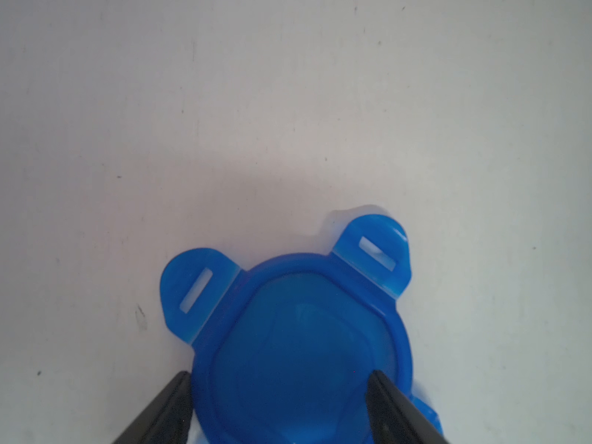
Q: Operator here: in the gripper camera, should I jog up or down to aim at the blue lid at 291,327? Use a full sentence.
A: From the wrist cam's viewpoint, getting the tool on the blue lid at 291,327 means going up.
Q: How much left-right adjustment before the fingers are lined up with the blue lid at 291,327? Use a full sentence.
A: The lateral offset of the blue lid at 291,327 from the gripper fingertips is 0.3 inches to the right.
